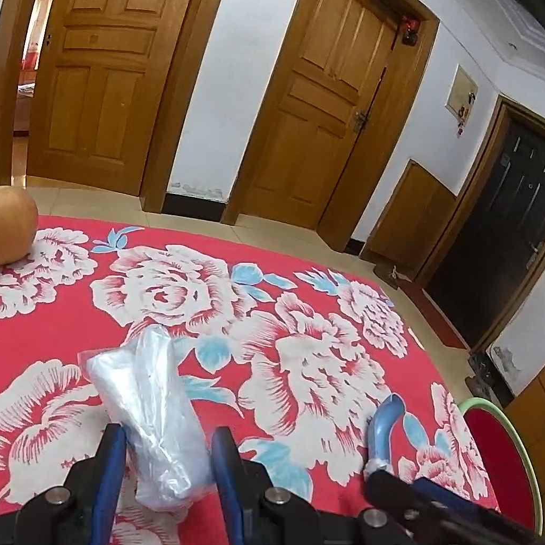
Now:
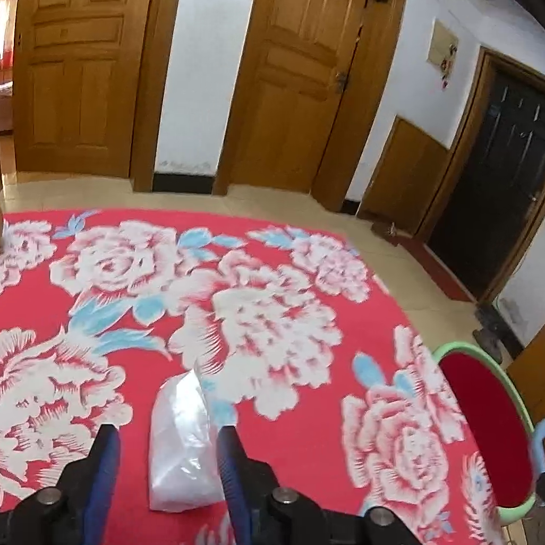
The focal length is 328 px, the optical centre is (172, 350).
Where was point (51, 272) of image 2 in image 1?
[94, 294]
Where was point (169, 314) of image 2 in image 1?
[235, 362]
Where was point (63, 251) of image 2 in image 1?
[105, 269]
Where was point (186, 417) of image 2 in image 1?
hidden
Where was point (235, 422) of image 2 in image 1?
[311, 488]
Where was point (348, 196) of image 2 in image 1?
[353, 235]
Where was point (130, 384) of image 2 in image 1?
hidden
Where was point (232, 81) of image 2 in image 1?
[256, 109]
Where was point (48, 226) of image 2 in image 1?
[84, 237]
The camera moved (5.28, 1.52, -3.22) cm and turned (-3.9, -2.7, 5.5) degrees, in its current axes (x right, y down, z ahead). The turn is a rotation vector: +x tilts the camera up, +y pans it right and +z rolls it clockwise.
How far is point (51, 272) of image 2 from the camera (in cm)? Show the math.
In image 1: (94, 294)
Lens distortion: too large to triangulate
Depth by eye ≈ 26.0 cm
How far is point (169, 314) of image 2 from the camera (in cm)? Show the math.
In image 1: (235, 362)
Lens distortion: small
With the camera's turn undone = (235, 362) rotated by (3.9, 2.7, -5.5) degrees = (251, 333)
Shift in x = 251 - 169 = 82 px
Pixels from centre = 251 - 172 = 79 px
Depth = (focal length · move right - pixels from centre · move ahead) / shift = (328 · 5.28 - 79 · (-3.22)) / 82 = (1731.84 - (-254.38)) / 82 = 1986.22 / 82 = 24.2 cm
